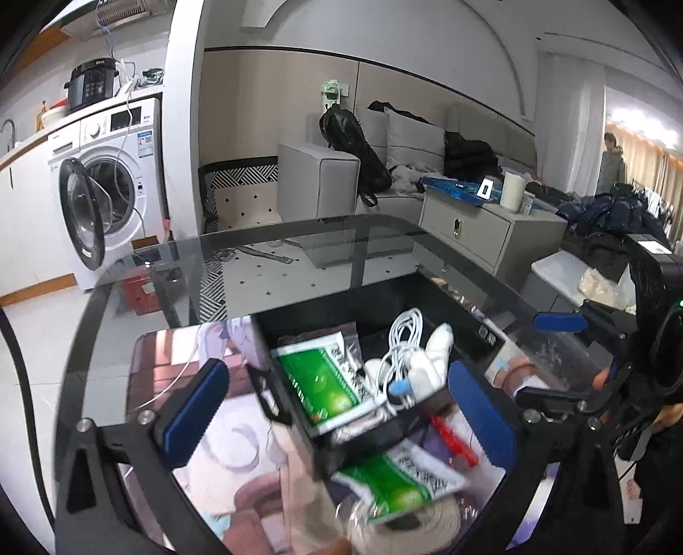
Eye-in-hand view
**Question:** So which is further, the point at (397, 195) or the green packet located at (325, 384)?
**Answer:** That's the point at (397, 195).

**Question:** is the camera less than 110 millimeters away from the point at (536, 380)
**Answer:** no

**Question:** How far does the point at (553, 176) lie from the point of view of this shot? (in millimetres)
**Answer:** 2352 millimeters from the camera.

